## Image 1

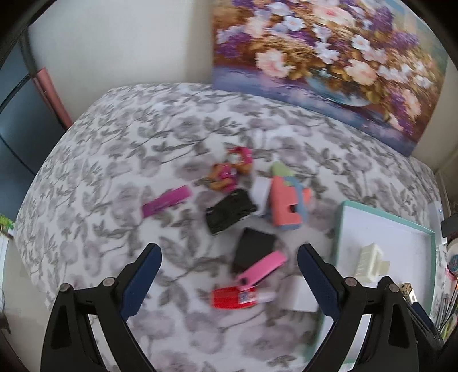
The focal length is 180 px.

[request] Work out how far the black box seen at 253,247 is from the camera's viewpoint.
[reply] 7.5 inches
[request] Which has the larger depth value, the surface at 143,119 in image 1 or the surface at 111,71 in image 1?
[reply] The surface at 111,71 in image 1
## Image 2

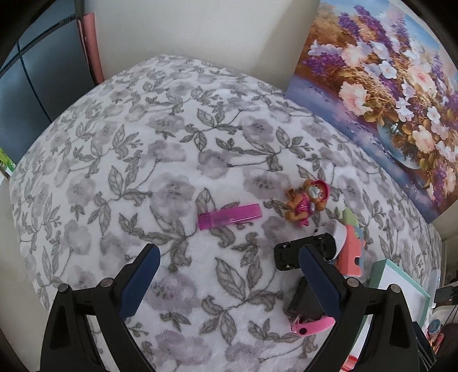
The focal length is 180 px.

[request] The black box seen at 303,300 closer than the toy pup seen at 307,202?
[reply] Yes
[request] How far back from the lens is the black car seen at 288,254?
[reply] 7.4 inches
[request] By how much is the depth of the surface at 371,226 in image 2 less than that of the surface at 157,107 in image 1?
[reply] 5.8 inches
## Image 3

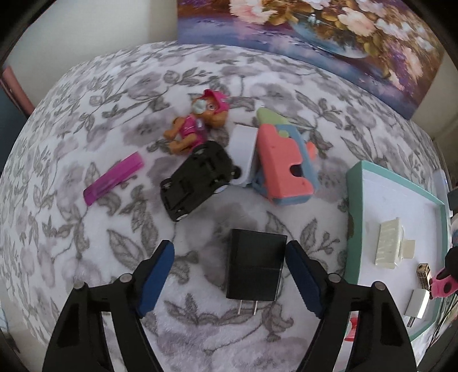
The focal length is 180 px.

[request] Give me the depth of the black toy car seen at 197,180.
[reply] 4.8 inches
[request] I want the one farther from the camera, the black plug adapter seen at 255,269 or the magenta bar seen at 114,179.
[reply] The magenta bar
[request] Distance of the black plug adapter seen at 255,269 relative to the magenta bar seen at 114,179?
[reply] 6.2 inches
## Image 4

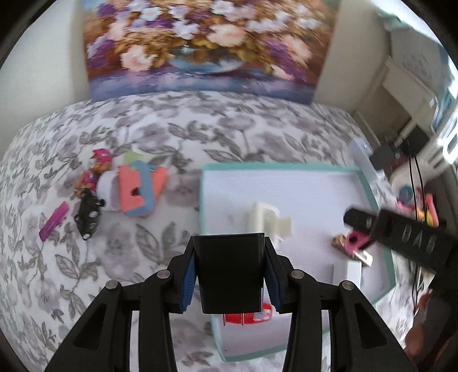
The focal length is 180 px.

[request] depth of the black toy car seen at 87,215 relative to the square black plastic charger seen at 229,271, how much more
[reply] 2.5 inches
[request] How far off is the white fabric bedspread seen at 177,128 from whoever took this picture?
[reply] 11.3 inches
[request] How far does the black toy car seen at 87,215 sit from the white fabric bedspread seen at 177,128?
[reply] 8.2 inches
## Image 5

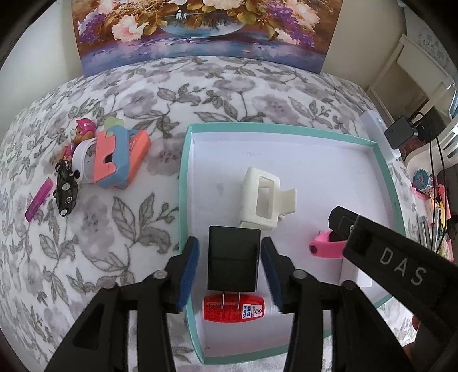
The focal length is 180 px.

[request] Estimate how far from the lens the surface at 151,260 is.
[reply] 6.0 inches
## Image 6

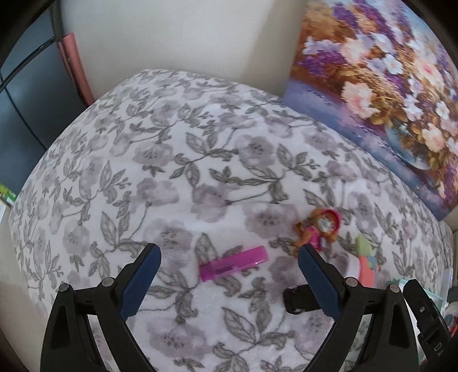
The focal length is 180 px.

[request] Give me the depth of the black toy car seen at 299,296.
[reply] 6.2 inches
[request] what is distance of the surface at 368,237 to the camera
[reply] 8.2 inches
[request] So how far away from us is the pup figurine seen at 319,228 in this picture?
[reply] 7.6 inches
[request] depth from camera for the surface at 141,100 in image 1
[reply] 16.3 inches
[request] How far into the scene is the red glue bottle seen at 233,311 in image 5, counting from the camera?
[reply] 4.8 inches
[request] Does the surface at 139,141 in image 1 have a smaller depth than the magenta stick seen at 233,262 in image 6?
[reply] No
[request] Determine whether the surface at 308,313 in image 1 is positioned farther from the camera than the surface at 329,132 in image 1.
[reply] No
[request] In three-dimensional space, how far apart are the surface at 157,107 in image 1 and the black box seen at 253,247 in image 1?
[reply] 15.9 inches
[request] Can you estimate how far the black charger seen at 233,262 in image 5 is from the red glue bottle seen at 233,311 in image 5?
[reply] 1.8 inches
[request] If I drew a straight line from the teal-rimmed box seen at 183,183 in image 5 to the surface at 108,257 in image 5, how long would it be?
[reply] 4.5 inches
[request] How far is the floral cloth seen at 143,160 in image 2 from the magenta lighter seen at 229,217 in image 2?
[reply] 6.3 inches
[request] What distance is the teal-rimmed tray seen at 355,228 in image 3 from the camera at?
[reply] 5.2 inches
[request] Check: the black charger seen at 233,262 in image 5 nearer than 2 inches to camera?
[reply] No
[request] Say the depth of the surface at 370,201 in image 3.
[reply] 6.2 inches
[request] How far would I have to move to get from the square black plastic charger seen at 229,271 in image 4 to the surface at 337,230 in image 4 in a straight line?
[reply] 8.5 inches
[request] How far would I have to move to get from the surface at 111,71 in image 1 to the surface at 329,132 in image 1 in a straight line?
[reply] 32.6 inches
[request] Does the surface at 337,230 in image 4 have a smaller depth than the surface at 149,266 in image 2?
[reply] No
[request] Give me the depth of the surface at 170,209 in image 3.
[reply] 5.4 inches
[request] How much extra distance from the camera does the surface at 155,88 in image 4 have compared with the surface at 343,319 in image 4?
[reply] 11.3 inches
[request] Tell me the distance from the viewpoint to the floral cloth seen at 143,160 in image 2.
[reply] 9.8 inches
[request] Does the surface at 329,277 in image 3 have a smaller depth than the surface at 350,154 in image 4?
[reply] Yes
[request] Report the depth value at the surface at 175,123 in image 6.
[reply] 12.0 inches
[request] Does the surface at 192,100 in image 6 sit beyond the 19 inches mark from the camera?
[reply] No
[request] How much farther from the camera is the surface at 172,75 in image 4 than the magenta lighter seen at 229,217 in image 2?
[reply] 4.0 inches
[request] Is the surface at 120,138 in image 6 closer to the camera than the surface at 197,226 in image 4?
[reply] No
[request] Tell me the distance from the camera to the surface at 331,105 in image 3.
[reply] 8.2 inches
